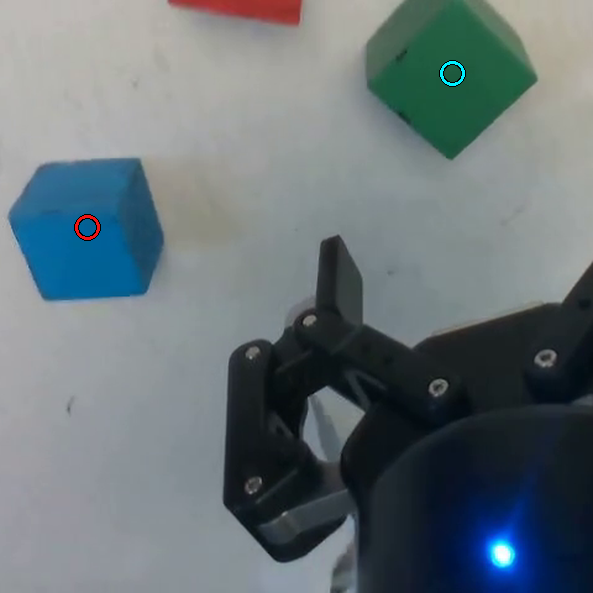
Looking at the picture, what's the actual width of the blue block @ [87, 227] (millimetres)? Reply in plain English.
Around 71 mm across.
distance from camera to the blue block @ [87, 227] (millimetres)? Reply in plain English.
Roughly 342 mm.
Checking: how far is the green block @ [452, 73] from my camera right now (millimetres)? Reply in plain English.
301 mm, roughly.
